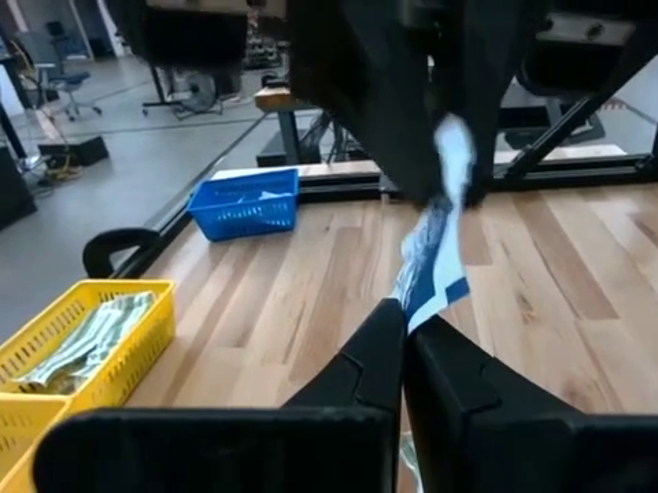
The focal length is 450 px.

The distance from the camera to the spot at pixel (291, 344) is 43.9 cm.
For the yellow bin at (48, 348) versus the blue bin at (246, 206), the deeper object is the blue bin.
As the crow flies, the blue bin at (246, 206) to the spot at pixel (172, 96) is 556.2 cm.
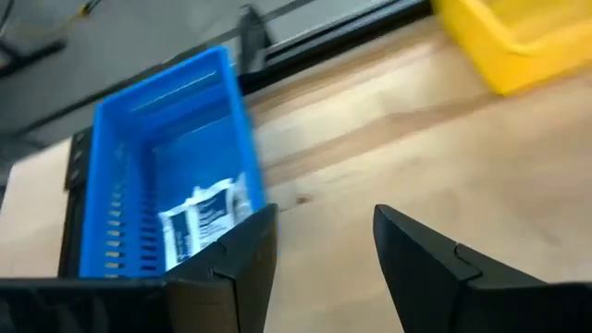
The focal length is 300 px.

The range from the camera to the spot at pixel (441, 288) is 6.3 cm.
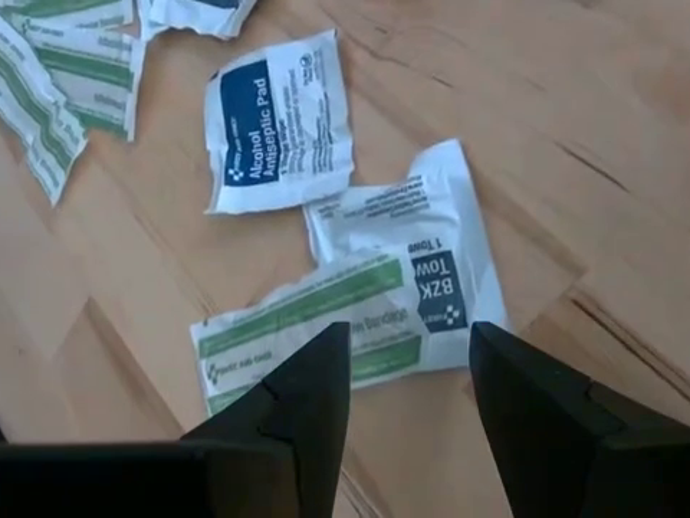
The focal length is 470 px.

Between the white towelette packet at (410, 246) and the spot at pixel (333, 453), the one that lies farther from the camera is the white towelette packet at (410, 246).
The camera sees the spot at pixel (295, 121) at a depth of 13.8 cm.
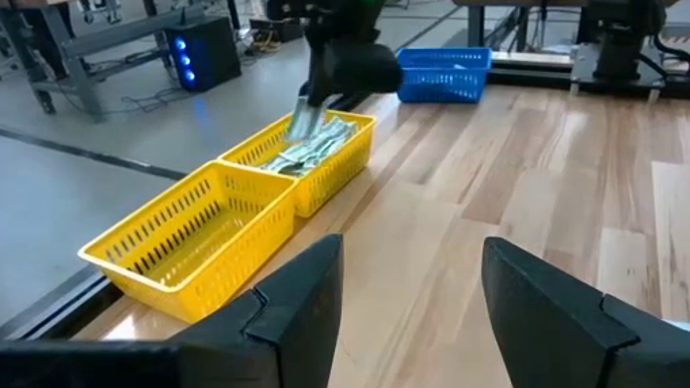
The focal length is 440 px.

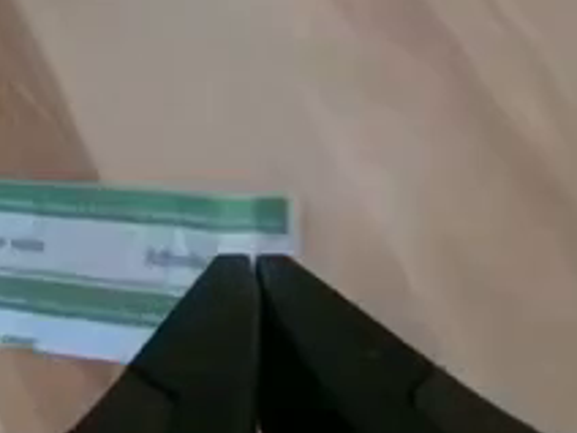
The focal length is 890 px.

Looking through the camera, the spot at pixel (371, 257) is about 16.5 cm away.
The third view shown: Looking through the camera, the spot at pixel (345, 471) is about 13.7 cm away.
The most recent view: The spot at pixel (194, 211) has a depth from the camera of 17.2 cm.
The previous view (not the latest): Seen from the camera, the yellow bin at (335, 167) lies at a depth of 46.8 cm.
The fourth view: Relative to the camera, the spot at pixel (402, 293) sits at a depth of 35.4 cm.
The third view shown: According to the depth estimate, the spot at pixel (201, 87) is 15.6 cm from the camera.
